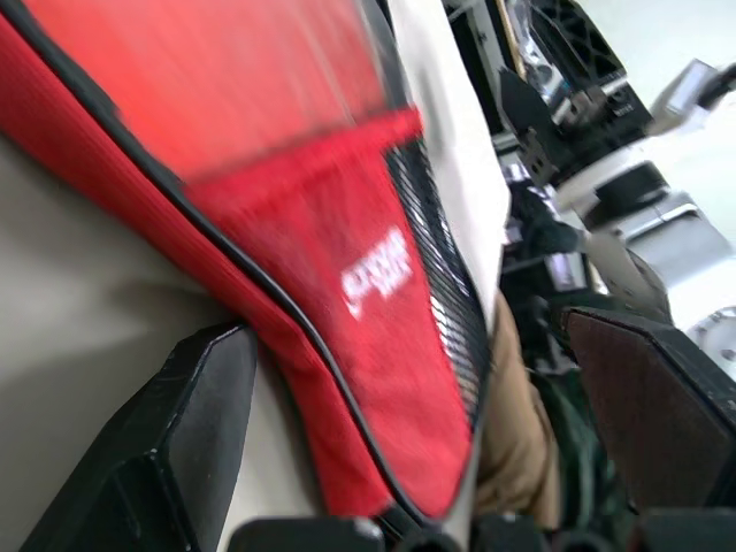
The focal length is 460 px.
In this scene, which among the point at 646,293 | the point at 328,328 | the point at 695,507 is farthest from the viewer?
the point at 646,293

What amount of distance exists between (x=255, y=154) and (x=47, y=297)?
5.0 centimetres

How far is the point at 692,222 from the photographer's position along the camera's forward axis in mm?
217

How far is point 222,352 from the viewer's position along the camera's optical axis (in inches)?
3.06

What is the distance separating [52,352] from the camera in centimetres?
7.4

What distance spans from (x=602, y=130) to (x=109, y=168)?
23.0 cm

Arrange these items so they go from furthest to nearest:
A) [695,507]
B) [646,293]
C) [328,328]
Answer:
[646,293] > [328,328] > [695,507]

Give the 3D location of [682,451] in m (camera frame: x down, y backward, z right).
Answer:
(0.025, -0.065, 0.046)

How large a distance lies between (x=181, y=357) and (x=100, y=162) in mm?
34

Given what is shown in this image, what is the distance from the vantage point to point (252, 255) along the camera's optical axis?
8.9cm

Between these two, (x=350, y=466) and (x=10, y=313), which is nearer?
(x=10, y=313)

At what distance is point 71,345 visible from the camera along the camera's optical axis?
3.00 inches

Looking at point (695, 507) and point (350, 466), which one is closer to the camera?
point (695, 507)

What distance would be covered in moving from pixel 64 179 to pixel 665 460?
107 mm

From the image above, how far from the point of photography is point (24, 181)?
0.07m

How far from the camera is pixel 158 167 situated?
2.96 inches

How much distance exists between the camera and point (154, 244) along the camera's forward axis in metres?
0.08

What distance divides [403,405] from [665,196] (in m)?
0.18

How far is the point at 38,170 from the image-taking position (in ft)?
0.24

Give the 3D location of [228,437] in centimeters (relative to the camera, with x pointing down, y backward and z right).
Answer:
(2.8, -7.9, -2.5)

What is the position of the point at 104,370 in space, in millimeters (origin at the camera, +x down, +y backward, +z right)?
(17, -80, -47)

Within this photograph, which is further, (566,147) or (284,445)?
(566,147)

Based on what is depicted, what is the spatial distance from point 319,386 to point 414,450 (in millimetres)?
49
